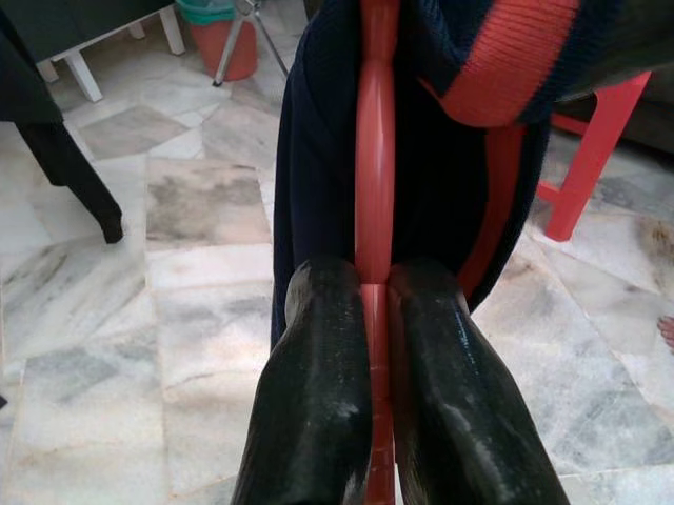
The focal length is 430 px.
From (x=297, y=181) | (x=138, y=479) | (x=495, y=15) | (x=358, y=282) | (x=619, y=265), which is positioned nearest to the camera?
(x=495, y=15)

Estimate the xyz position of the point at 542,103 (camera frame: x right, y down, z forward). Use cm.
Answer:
(3.4, -2.5, 7.1)

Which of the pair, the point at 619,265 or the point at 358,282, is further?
the point at 619,265

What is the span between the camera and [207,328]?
0.901 m

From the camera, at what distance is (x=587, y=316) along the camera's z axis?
3.068 feet

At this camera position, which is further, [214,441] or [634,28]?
[214,441]

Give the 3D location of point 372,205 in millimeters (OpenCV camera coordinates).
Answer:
(7, -10, 93)

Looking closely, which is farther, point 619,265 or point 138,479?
point 619,265

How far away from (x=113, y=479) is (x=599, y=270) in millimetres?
1115

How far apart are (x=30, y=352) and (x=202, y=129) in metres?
0.777

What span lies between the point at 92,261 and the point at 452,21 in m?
1.128

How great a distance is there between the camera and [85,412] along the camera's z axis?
793 millimetres

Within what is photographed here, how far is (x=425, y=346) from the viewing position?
6.4cm

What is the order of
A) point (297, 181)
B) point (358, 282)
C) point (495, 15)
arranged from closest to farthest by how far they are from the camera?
point (495, 15) → point (358, 282) → point (297, 181)

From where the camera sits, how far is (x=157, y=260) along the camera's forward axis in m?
1.012

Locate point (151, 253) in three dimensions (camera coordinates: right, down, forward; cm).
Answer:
(-46.4, 0.8, 102.5)

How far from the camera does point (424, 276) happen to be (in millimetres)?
85

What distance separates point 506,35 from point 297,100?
54 millimetres

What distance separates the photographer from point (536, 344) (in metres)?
0.894

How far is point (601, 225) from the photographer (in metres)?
1.109

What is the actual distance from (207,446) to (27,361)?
0.430 metres

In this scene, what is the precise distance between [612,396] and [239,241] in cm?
87.0

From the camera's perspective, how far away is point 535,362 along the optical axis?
868 millimetres
